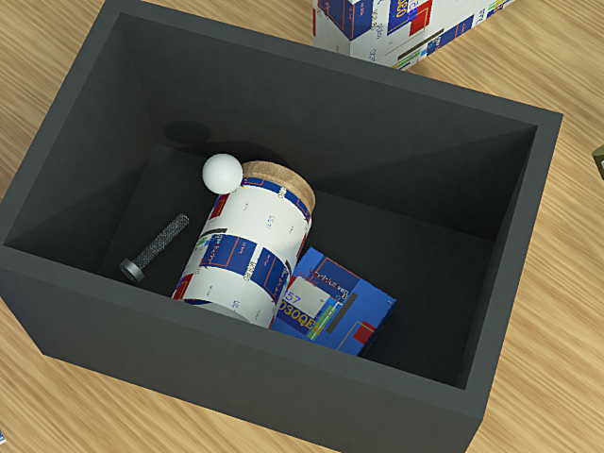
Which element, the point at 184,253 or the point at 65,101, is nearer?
the point at 65,101

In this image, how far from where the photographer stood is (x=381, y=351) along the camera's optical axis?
2.423ft

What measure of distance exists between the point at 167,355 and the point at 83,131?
154 millimetres

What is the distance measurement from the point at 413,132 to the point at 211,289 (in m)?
0.167

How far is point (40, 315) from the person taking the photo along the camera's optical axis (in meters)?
0.652

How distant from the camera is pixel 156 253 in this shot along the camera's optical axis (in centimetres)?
76.3

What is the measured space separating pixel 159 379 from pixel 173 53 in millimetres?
219

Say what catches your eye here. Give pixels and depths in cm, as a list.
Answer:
- ball (222, 174): 69.5 cm
- jar (250, 245): 68.3 cm

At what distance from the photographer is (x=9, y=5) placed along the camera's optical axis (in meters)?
0.880

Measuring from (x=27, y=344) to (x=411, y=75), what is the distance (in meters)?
0.338

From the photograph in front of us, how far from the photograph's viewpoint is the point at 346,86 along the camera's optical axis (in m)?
0.655

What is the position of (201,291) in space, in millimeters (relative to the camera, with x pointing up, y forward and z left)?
(-41, 662, 64)

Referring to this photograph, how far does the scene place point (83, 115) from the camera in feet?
2.151

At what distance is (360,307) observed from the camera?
0.726 metres

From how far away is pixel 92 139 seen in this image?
0.683 m

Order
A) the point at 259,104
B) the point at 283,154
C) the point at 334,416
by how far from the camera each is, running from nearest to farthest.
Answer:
the point at 334,416
the point at 259,104
the point at 283,154

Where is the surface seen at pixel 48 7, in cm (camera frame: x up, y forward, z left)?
(18.7, 87.9, 21.6)

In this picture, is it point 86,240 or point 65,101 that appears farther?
point 86,240
